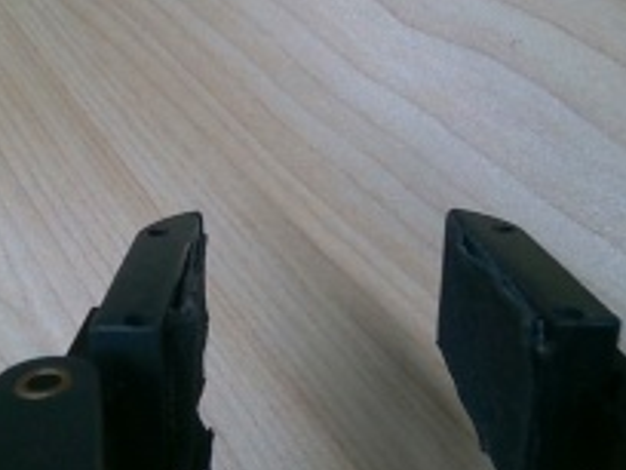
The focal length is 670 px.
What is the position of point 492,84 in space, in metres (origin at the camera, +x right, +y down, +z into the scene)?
(0.037, -0.032, 0.142)

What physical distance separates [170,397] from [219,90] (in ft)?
0.312

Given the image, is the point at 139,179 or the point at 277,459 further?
the point at 139,179

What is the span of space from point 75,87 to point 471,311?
0.116 metres

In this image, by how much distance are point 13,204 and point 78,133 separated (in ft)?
0.074

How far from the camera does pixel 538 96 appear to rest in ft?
0.458

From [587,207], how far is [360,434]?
61 millimetres

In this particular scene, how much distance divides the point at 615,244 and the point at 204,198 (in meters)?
0.082

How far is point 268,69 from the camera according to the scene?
153mm

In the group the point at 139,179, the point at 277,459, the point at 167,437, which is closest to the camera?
the point at 167,437

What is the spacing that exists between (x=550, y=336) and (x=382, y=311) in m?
0.061

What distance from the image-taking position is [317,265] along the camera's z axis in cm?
13.6

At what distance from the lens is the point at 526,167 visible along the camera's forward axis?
135mm

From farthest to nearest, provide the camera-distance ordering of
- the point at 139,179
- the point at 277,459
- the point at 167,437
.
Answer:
the point at 139,179, the point at 277,459, the point at 167,437

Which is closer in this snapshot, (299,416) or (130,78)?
(299,416)

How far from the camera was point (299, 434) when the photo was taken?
0.412 feet

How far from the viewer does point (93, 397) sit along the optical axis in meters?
0.064

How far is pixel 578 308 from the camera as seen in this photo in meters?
0.073

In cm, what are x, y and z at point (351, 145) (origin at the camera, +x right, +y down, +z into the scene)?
(0.8, -1.9, 14.3)

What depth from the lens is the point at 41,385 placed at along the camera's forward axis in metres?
0.067

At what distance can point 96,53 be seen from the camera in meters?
0.163

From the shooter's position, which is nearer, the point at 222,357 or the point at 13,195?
the point at 222,357

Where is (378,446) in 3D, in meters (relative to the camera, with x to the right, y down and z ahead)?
(0.012, 0.038, 0.123)
